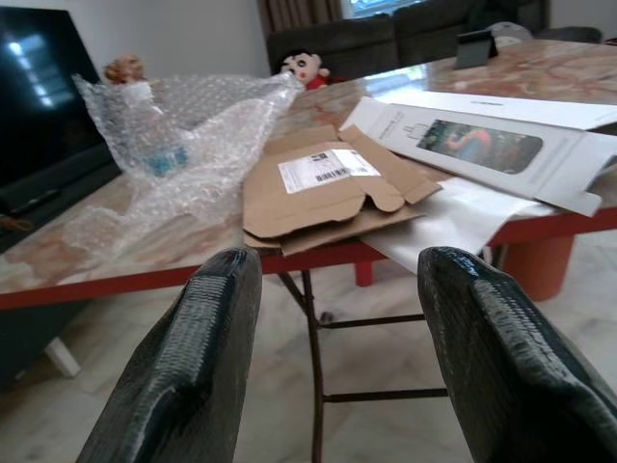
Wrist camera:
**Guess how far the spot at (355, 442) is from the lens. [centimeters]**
Close to 88.4 centimeters.

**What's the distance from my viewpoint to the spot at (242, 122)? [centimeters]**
It's 46.9 centimeters away.

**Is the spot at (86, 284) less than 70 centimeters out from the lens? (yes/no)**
Yes

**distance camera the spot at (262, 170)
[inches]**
Roughly 17.6 inches.

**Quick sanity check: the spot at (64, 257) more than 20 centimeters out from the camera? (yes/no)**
Yes

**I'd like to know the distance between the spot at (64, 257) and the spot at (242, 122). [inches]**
It's about 9.6 inches.

